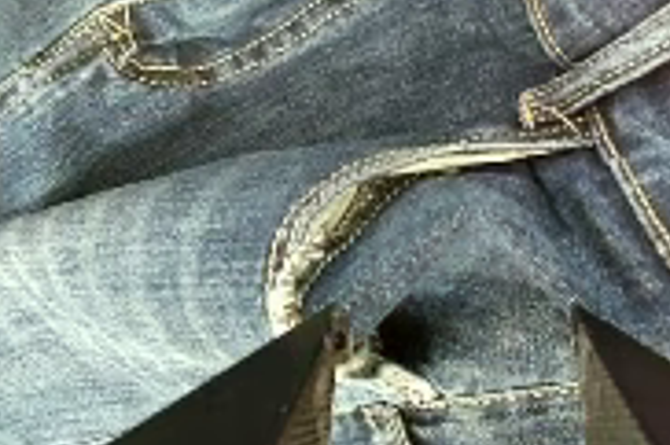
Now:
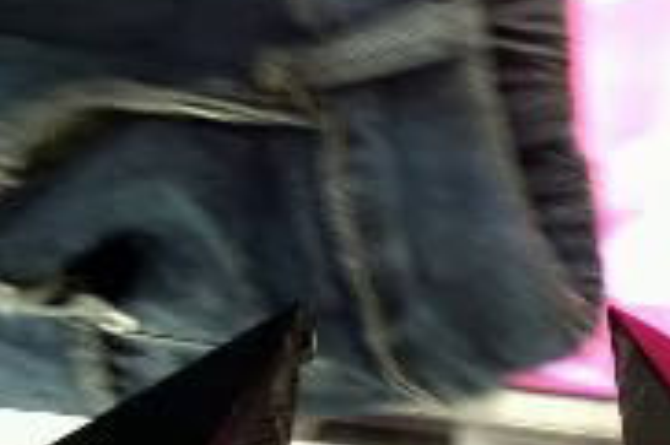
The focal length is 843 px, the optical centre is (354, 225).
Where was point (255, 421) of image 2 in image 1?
on the gripper
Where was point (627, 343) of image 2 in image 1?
on the gripper
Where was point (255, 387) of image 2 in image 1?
on the gripper
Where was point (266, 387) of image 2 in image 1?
on the gripper
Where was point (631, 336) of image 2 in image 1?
on the gripper
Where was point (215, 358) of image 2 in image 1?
on the gripper
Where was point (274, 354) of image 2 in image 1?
on the gripper
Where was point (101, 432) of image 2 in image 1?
on the gripper
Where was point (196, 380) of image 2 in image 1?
on the gripper
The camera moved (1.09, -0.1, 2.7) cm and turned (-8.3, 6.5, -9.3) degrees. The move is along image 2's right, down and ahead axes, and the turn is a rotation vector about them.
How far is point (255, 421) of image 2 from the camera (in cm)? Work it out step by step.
Match in image 1: it moves with the camera, so can't triangulate
Depth ≈ 13.5 cm
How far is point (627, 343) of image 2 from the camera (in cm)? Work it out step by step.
Match in image 1: it moves with the camera, so can't triangulate
Depth ≈ 14.9 cm
